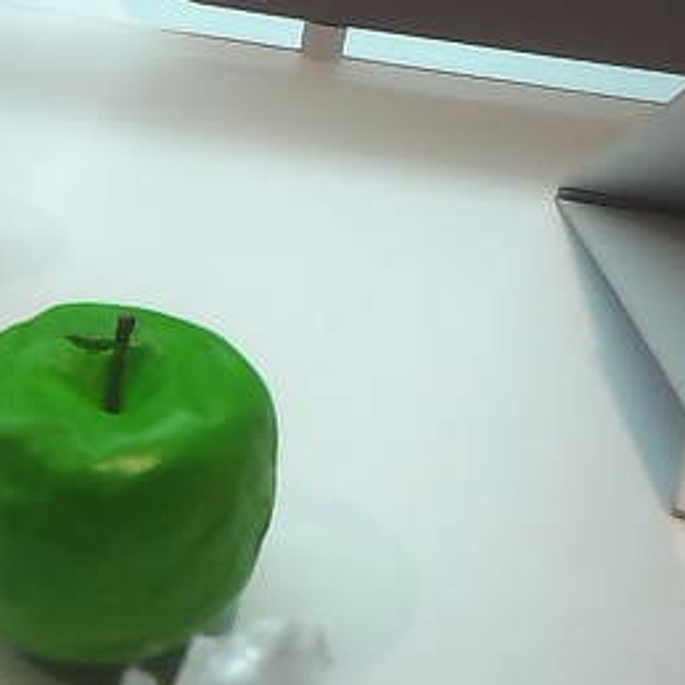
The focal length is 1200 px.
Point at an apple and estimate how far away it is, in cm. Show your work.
Position in the image: (104, 477)
Edge pixels: (76, 668), (121, 306)
Span in the image = sqrt((121 - 76)**2 + (668 - 306)**2) = 365 px
Real span ~ 8.0 cm
Depth = focal length * real span / span in the image = 1200 * 8.0 / 365 = 26.3 cm
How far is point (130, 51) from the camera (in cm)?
61.7
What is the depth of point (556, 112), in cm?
63.7
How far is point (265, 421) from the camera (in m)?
0.274
